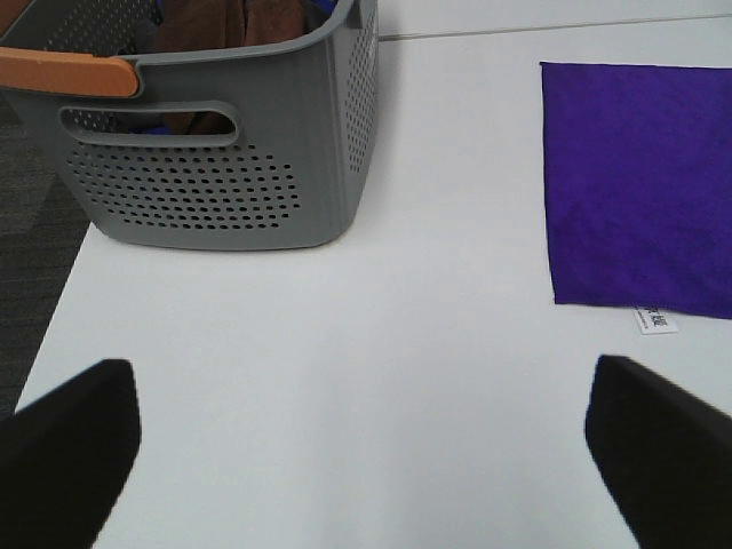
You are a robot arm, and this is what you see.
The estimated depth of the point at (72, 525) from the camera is 95 millimeters.
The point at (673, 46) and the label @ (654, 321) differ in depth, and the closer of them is the label @ (654, 321).
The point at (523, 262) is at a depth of 455 millimeters.
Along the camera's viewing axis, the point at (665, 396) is 98 millimeters out.
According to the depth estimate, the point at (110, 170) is 418 millimeters from the camera.
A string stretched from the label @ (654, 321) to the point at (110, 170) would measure 411 millimeters.
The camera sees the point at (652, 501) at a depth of 100 millimeters.
